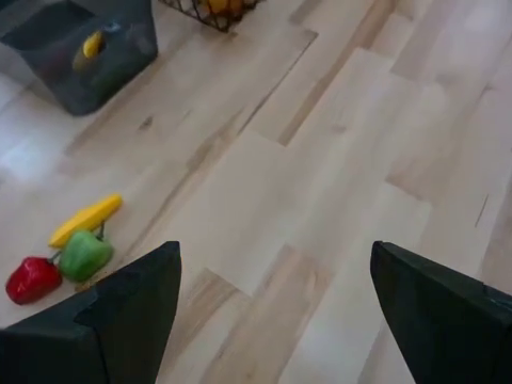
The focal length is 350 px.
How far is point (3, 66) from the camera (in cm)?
34.1
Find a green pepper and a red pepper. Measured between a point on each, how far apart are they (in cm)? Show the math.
Green pepper: pixel (88, 251), depth: about 24.5 cm
Red pepper: pixel (35, 278), depth: about 24.1 cm
Difference in the image plane: about 4.0 cm
Depth difference = 24.5 - 24.1 = 0.4 cm
Distance = sqrt(difference in the image plane^2 + depth difference^2) = sqrt(4.0^2 + 0.4^2) = 4.0 cm
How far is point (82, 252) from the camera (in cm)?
24.5
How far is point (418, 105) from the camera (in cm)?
33.0
